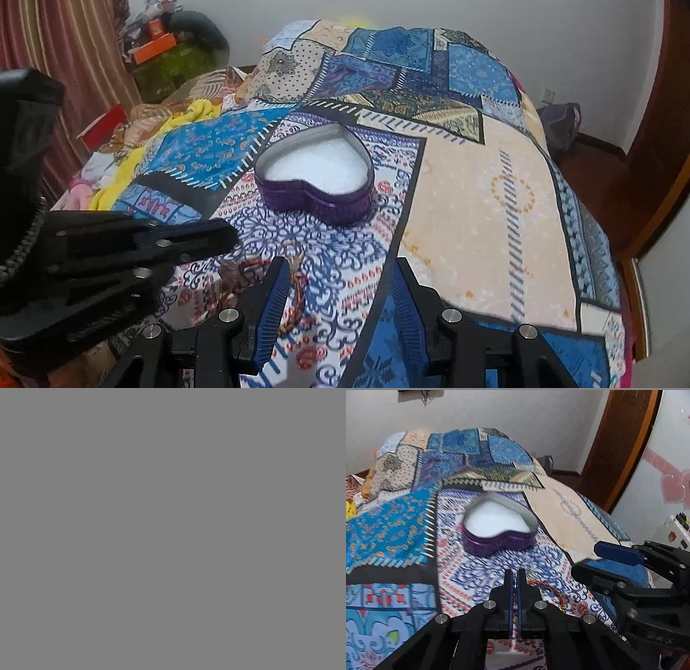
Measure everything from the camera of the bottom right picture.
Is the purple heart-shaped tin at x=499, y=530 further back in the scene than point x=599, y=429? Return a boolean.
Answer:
False
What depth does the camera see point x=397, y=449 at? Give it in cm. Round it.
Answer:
About 42 centimeters
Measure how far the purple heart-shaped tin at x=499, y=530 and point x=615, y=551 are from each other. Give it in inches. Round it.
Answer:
About 5 inches
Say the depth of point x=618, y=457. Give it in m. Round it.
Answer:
About 1.39 meters
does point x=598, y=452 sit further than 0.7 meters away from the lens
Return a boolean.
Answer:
True
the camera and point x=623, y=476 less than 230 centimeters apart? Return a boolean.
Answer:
True
